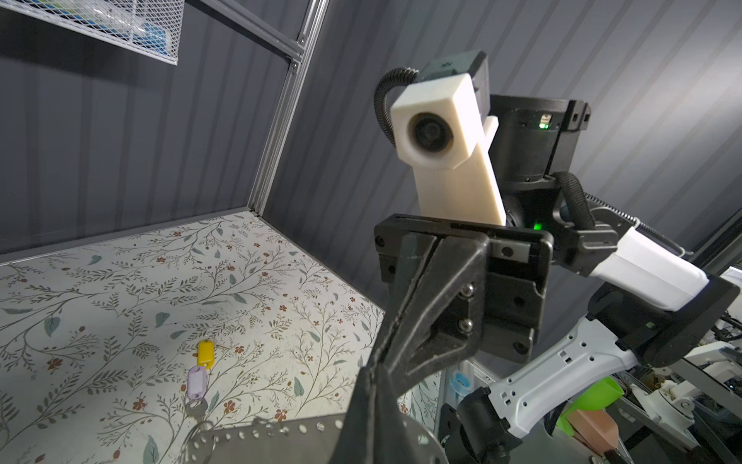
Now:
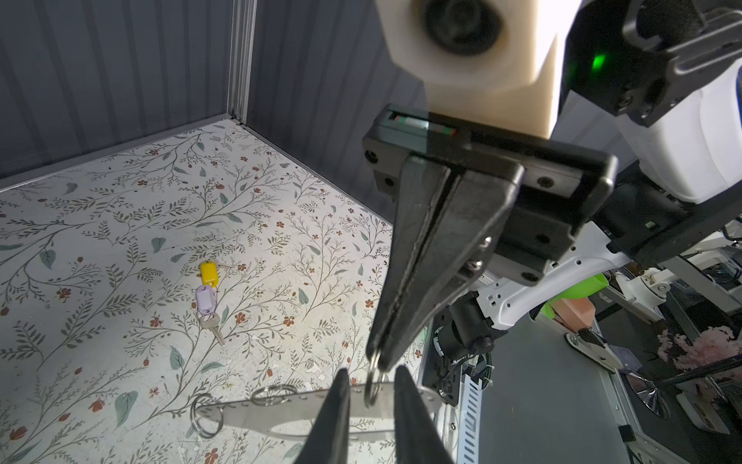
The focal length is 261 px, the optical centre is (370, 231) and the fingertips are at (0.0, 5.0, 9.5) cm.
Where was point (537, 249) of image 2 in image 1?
[519, 316]
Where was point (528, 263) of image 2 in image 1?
[516, 330]
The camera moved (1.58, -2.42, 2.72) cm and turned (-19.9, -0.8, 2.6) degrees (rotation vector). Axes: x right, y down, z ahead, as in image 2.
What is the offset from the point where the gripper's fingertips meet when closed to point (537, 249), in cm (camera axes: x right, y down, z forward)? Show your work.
In image 1: (519, 316)
Lens distortion: small, but non-square pixels can throw off triangulation
Estimated depth ≈ 12.4 cm
Right of the camera = (x − centre x) × depth ÷ focal length = (537 − 370) × 12.4 ÷ 261 = 7.9 cm
Down from the camera = (y − centre y) × depth ÷ focal length = (249 − 231) × 12.4 ÷ 261 = 0.9 cm
Offset = (right, down, depth) − fingertips = (7.9, 0.9, 12.4) − (0.0, 5.0, 9.5) = (7.9, -4.1, 2.9) cm
Between the fingers? no
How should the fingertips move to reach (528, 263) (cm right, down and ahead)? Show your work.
In image 1: (516, 330)
Lens distortion: small, but non-square pixels can throw off triangulation
Estimated depth ≈ 12.8 cm
Right of the camera = (x − centre x) × depth ÷ focal length = (528 − 370) × 12.8 ÷ 261 = 7.7 cm
Down from the camera = (y − centre y) × depth ÷ focal length = (263 − 231) × 12.8 ÷ 261 = 1.6 cm
Offset = (right, down, depth) − fingertips = (7.7, 1.6, 12.8) − (0.0, 5.0, 9.5) = (7.7, -3.4, 3.3) cm
Between the fingers? no
